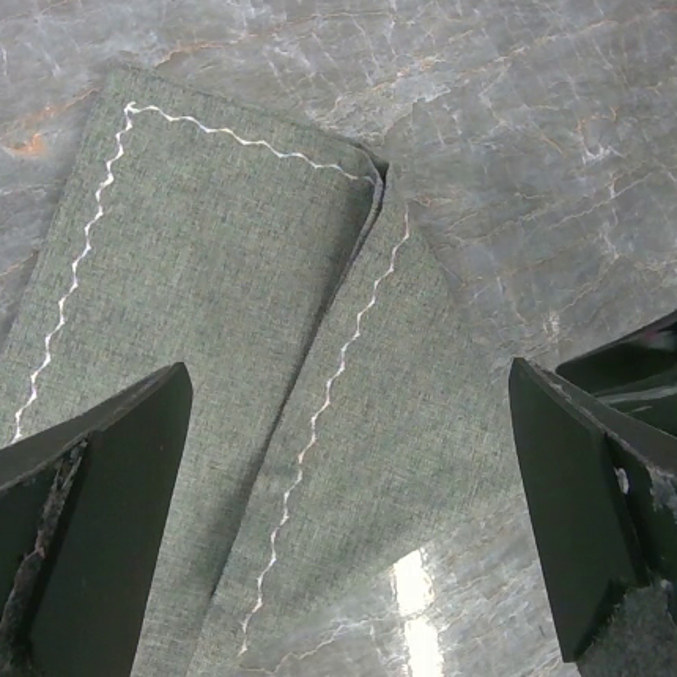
Input: lateral offset of the cloth seen at (229, 240) from the gripper fingers?
Output: My estimate is 74 mm to the left.
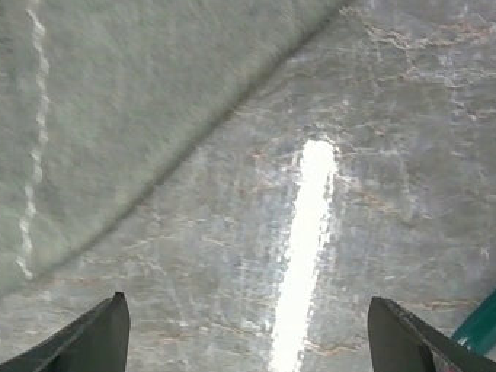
Input: lateral offset of the cloth seen at (6, 100) from the gripper fingers?
Output: My estimate is 154 mm to the left.
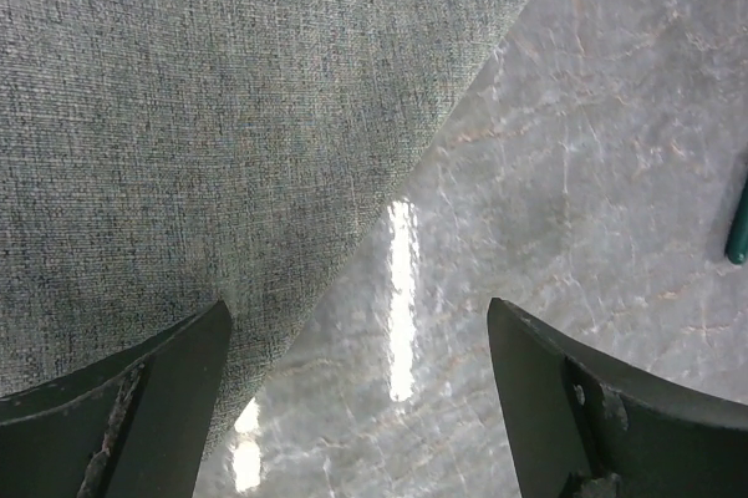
Input: lateral offset of the slim teal handle seen at (734, 255) from the gripper fingers?
Output: My estimate is 250 mm to the right.
